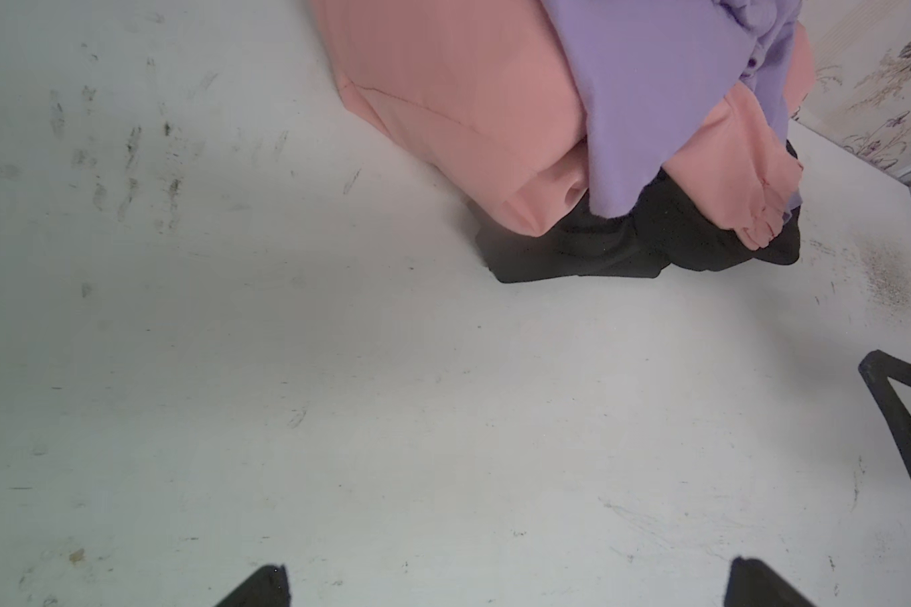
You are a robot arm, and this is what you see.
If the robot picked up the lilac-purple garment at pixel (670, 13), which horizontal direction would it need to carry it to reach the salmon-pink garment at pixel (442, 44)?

Left

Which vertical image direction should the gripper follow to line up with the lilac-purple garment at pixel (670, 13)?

Up

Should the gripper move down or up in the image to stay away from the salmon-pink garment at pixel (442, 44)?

Down

